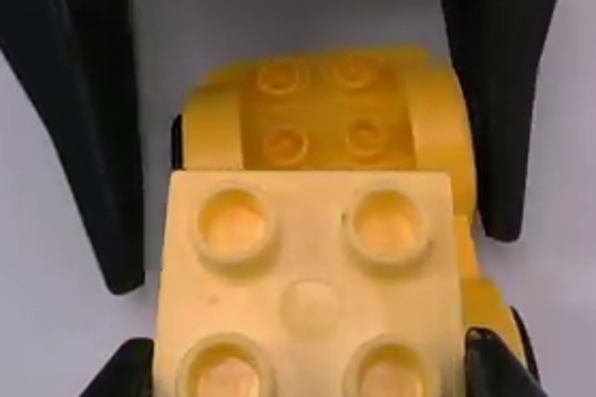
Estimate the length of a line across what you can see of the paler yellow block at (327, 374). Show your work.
Actual size ≈ 3.1 cm
Edges: (154, 374), (462, 374)
Apparent size = 462 - 154 = 308 px
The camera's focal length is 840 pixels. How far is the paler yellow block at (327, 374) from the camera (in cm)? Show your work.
Distance from the camera = focal length · actual size / apparent size = 840 · 3.1 / 308 = 8.5 cm
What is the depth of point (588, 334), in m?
0.17
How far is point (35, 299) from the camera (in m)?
0.18
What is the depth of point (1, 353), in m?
0.17
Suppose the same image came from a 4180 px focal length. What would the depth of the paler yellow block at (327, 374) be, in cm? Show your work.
Distance from the camera = focal length · actual size / apparent size = 4180 · 3.1 / 308 = 42.1 cm
